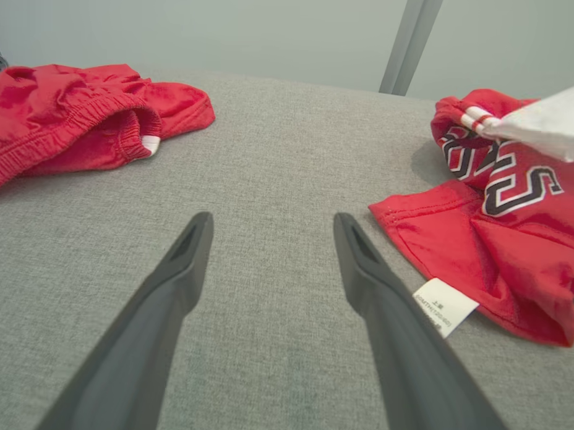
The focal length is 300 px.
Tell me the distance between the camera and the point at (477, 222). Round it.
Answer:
~21 cm
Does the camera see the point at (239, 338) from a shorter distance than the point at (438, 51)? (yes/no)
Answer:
yes
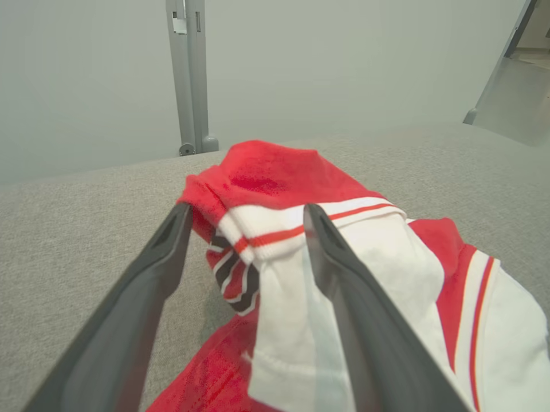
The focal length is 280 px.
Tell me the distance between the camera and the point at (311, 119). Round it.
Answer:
~74 cm
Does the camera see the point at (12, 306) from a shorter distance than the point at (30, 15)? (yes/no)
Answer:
yes
